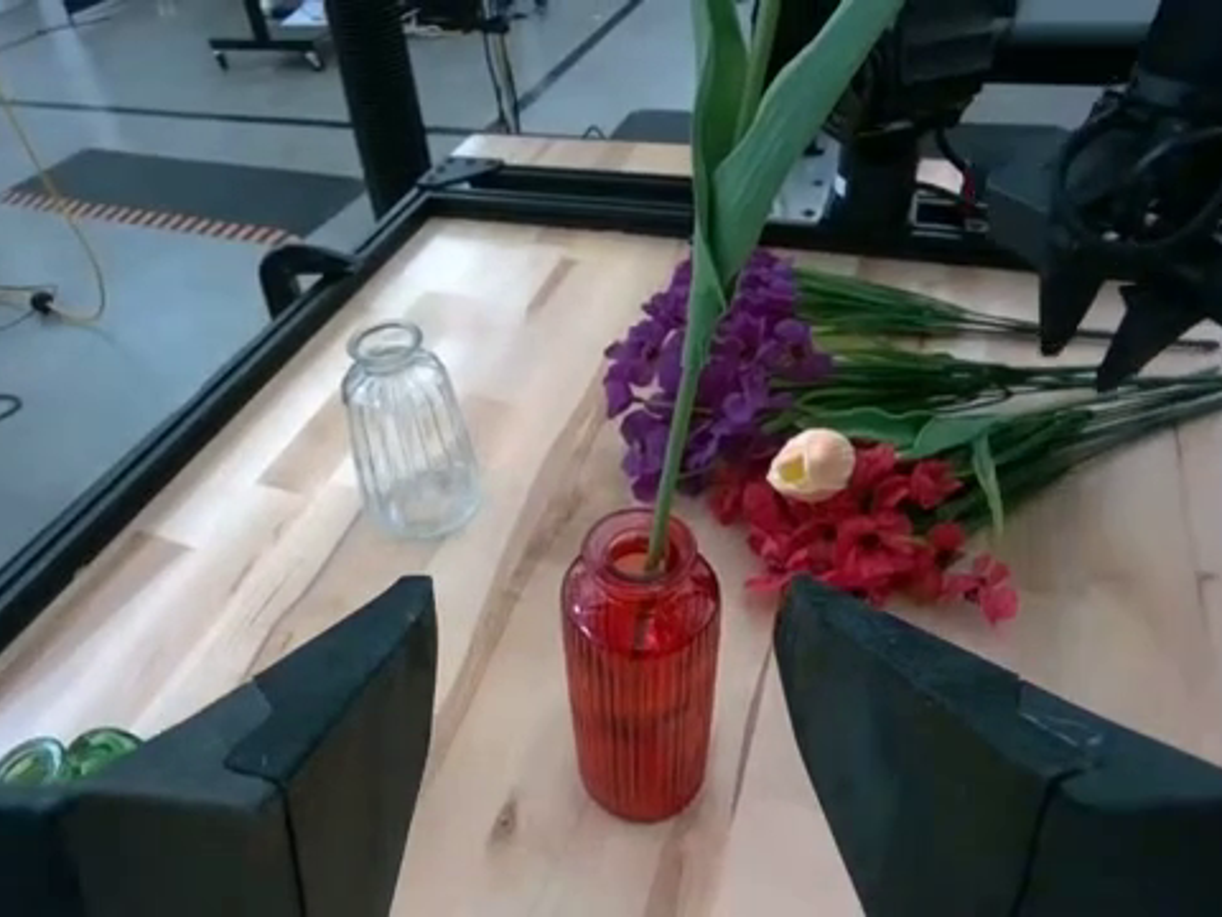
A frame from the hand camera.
How wide should I open the fingers to get around the red vase at (637, 620)?
a: 7.0 cm
b: 3.2 cm
c: 4.8 cm
d: 2.2 cm
-> c
What's the camera's distance to the red vase at (637, 620)?
a: 24.8 cm
b: 40.0 cm
c: 64.5 cm
-> a
